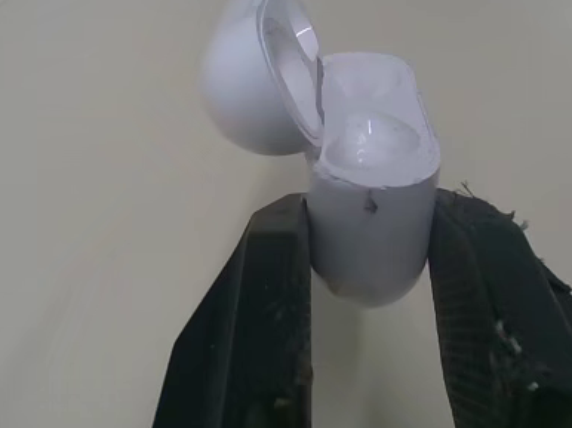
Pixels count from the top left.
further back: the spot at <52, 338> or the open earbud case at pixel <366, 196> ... spot at <52, 338>
